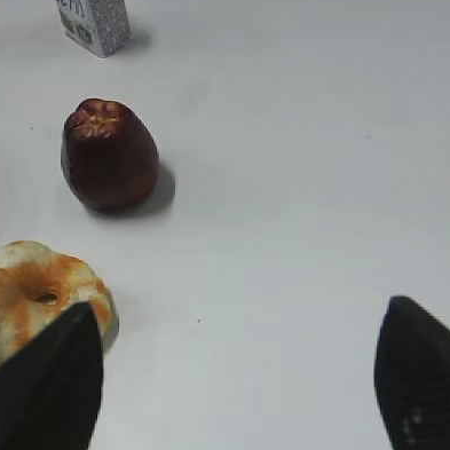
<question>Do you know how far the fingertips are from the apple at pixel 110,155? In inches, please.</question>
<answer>11.4 inches</answer>
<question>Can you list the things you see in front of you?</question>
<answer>Dark red fruit, round pastry-like item, printed carton</answer>
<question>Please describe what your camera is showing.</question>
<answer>A dark red, apple-like fruit sits on a pale surface near a round, browned, pastry-like item and the bottom of a printed carton, with dark gripper fingers at the lower corners.</answer>
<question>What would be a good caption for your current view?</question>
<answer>Toy-like food items on a white surface, seen between gripper fingers.</answer>
